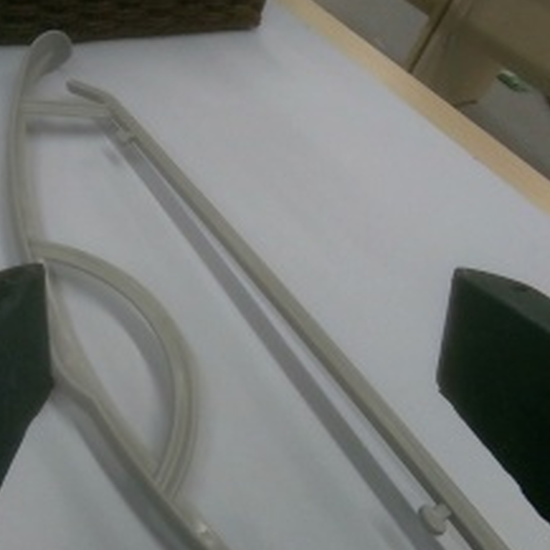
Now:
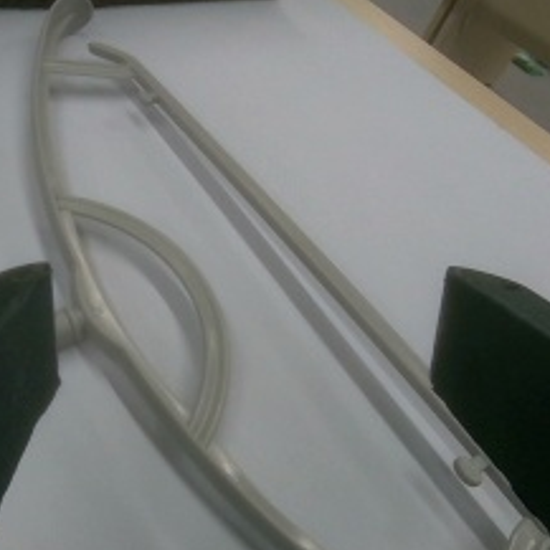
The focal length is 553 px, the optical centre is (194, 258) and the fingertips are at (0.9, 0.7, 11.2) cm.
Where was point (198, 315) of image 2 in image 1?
[166, 357]
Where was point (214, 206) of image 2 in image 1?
[187, 246]
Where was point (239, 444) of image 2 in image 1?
[207, 496]
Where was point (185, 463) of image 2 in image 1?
[153, 517]
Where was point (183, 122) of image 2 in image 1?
[159, 163]
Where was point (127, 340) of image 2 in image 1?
[96, 386]
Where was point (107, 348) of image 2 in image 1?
[76, 396]
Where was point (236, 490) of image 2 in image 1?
[204, 546]
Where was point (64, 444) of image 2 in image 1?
[32, 499]
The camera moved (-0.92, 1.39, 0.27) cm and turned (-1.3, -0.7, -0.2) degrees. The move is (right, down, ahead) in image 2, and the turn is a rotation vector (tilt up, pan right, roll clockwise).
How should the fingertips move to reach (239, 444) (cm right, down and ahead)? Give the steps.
In image 1: (207, 496)
Lens distortion: small
Without the rotation = (207, 496) rotated by (1.3, 0.7, 0.2) degrees = (213, 481)
Parallax in y = 481 − 444 = 37 px
Pixels from centre = 481 − 258 = 223 px
Depth = (focal length × move down − pixels from centre × move ahead) ÷ parallax = (553 × 1.39 − 223 × 0.27) ÷ 37 = (768.67 − 60.21) ÷ 37 = 708.46 ÷ 37 = 19.1 cm
Right of the camera = (x − centre x) × depth ÷ focal length = (239 − 194) × 19.1 ÷ 553 = 1.6 cm
Down from the camera = (y − centre y) × depth ÷ focal length = (444 − 258) × 19.1 ÷ 553 = 6.4 cm
Offset = (right, down, depth) − fingertips = (1.6, 6.4, 19.1) − (0.9, 0.7, 11.2) = (0.7, 5.7, 7.9) cm
Would the fingertips close on that exact spot? no
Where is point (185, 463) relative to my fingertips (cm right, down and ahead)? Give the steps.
In image 1: (153, 517)
Lens distortion: small
Without the rotation = (153, 517) rotated by (1.3, 0.7, 0.2) degrees = (159, 502)
Parallax in y = 502 − 463 = 39 px
Pixels from centre = 502 − 258 = 244 px
Depth = (focal length × move down − pixels from centre × move ahead) ÷ parallax = (553 × 1.39 − 244 × 0.27) ÷ 39 = (768.67 − 65.88) ÷ 39 = 702.79 ÷ 39 = 18.0 cm
Right of the camera = (x − centre x) × depth ÷ focal length = (185 − 194) × 18.0 ÷ 553 = -0.3 cm
Down from the camera = (y − centre y) × depth ÷ focal length = (463 − 258) × 18.0 ÷ 553 = 6.7 cm
Offset = (right, down, depth) − fingertips = (-0.3, 6.7, 18.0) − (0.9, 0.7, 11.2) = (-1.2, 6.0, 6.8) cm
Would the fingertips close on that exact spot? no
